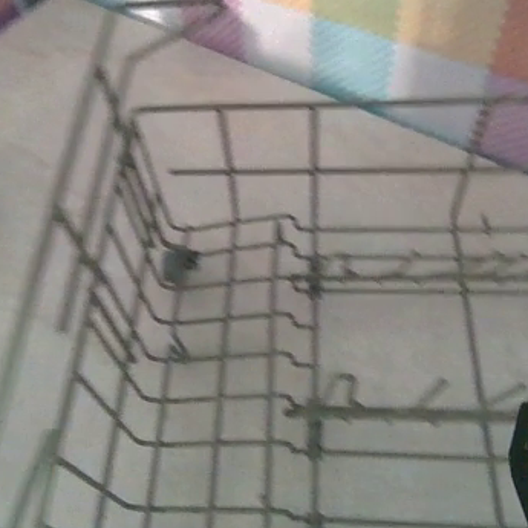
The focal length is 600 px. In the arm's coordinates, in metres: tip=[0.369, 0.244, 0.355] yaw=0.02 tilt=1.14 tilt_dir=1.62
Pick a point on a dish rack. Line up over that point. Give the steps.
Dish rack: at (312, 285)
Where the gripper would land: below the picture
Error right in the picture: about 0.032 m
Error up in the picture: about 0.225 m
Picture right, in the arm's axes = (cos(yaw), sin(yaw)) = (cos(0.02), sin(0.02)) = (1.000, 0.020)
Picture up, in the arm's axes = (-sin(yaw), cos(yaw)) = (-0.020, 1.000)
Move = error right * picture right + error up * picture up = 0.032 * (1.000, 0.020) + 0.225 * (-0.020, 1.000) = (0.028, 0.226) m
New position = tip + move = (0.369, 0.244) + (0.028, 0.226) = (0.397, 0.470) m
Length of the move = sqrt(0.028^2 + 0.226^2) = 0.228 m
Lined up before the move (within 0.02 m)? 0.228 >= 0.02, so no
